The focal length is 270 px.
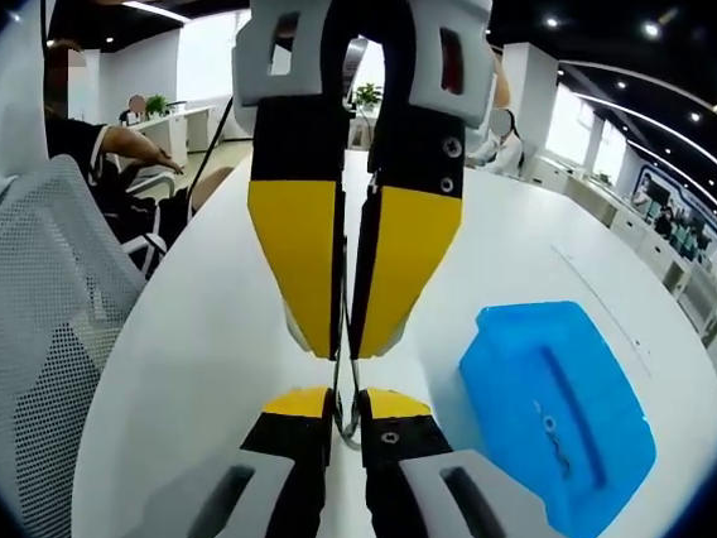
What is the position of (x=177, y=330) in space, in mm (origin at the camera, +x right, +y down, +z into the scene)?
(-137, 47, 165)

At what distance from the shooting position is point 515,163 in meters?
1.846

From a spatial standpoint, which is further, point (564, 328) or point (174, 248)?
point (174, 248)

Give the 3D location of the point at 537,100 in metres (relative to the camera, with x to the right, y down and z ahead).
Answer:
(2.838, -2.636, 2.857)

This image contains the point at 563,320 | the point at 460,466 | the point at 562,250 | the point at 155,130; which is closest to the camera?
the point at 460,466

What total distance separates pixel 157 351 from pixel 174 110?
15.155 feet

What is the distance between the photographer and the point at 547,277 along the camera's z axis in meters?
0.298

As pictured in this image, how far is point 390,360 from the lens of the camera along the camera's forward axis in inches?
7.00

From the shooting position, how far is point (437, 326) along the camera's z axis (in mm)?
209

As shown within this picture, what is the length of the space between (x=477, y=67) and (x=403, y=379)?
0.565ft

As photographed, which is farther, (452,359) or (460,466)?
(452,359)

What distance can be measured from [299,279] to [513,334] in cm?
17.7

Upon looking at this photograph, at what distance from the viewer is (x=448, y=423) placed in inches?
5.55

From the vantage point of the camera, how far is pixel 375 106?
8.769ft

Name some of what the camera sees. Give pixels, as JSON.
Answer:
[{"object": "tweezers", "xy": [355, 361]}]

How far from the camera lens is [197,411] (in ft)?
0.399

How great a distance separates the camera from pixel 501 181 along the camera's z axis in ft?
2.270
